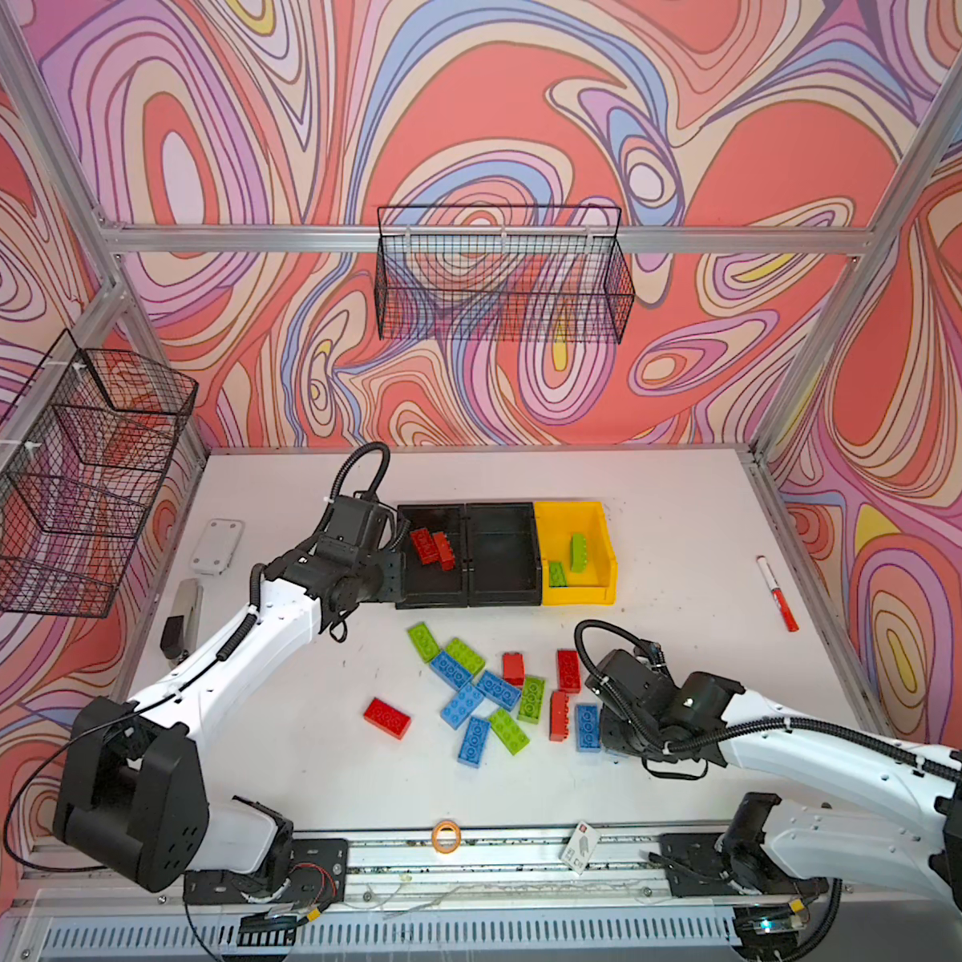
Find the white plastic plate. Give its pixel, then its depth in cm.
(220, 540), 107.3 cm
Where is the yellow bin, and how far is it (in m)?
(556, 523), 1.078 m
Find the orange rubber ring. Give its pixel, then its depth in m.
(446, 824), 0.771 m
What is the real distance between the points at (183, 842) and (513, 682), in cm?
53.1
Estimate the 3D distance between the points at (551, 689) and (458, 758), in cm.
17.6
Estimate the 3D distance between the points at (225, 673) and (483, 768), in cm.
48.2
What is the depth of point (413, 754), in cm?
84.6
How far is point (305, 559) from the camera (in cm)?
61.1
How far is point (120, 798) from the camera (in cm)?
43.5
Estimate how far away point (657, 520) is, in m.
1.131
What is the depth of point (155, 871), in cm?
41.7
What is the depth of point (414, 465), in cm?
127.3
